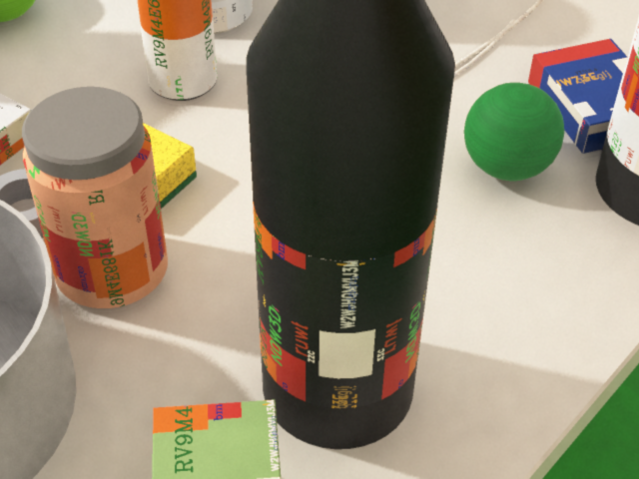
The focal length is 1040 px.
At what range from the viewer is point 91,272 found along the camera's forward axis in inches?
24.14

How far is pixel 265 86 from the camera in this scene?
1.378 ft

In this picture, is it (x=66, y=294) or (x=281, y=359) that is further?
(x=66, y=294)

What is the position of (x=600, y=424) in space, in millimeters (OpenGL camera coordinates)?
(358, -236, -1339)

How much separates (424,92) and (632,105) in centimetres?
28.4

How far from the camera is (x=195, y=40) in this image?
2.451 feet

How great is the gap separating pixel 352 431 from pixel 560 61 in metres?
0.356

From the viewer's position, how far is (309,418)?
56.1 cm

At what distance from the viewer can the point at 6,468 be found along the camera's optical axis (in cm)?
53.6

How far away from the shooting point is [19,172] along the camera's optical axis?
0.702 metres

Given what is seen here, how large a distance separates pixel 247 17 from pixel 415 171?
44.9 cm

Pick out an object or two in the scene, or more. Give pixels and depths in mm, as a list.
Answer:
- jar (96, 196): 569 mm
- ball (514, 131): 680 mm

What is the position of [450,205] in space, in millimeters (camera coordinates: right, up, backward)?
(89, 23, -711)

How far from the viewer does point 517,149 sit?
683mm

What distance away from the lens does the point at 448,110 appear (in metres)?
0.442

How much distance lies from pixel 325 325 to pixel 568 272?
0.232 m

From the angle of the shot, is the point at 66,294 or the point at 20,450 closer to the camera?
the point at 20,450

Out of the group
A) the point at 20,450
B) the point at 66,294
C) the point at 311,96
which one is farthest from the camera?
the point at 66,294
